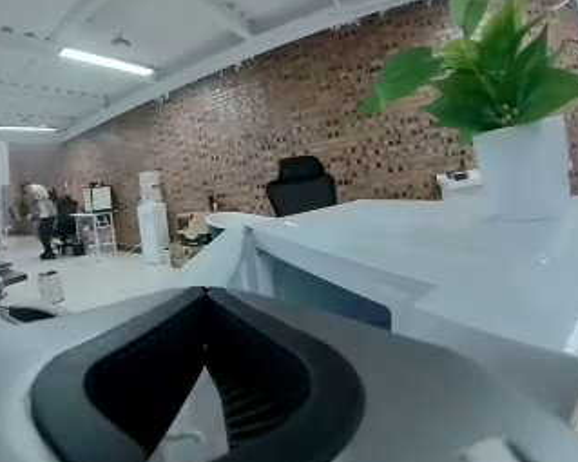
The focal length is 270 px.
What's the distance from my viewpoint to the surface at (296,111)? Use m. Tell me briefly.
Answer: 2.73 m.
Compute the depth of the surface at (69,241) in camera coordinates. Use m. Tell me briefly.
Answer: 3.90 m or so.
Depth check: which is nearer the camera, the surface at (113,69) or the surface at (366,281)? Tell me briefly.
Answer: It looks like the surface at (366,281) is nearer.
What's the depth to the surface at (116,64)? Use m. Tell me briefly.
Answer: 2.21 m from the camera.
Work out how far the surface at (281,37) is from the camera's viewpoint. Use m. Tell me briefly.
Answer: 2.55 m from the camera.
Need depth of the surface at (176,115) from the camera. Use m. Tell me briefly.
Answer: Approximately 3.29 m.
